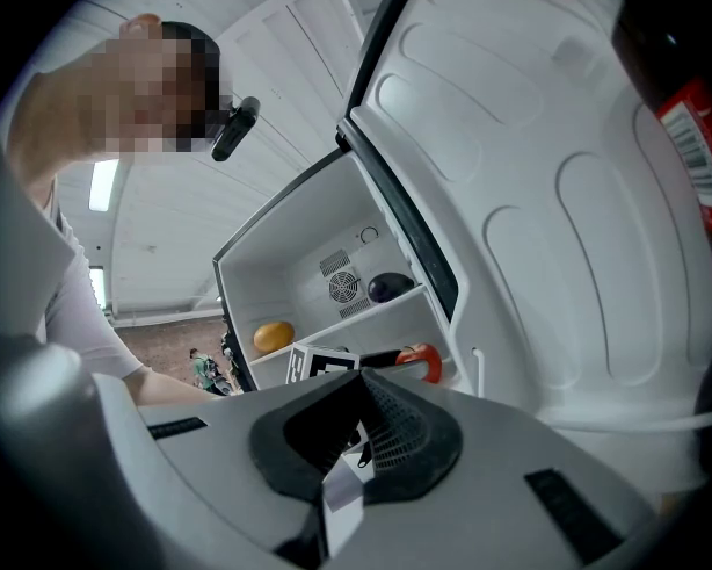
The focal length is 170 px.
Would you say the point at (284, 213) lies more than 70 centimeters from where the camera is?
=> nope
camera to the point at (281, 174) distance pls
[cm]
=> 187.8
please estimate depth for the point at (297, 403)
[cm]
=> 6.2
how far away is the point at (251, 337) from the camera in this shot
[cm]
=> 33.9
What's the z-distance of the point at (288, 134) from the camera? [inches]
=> 55.1
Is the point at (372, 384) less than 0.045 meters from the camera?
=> nope
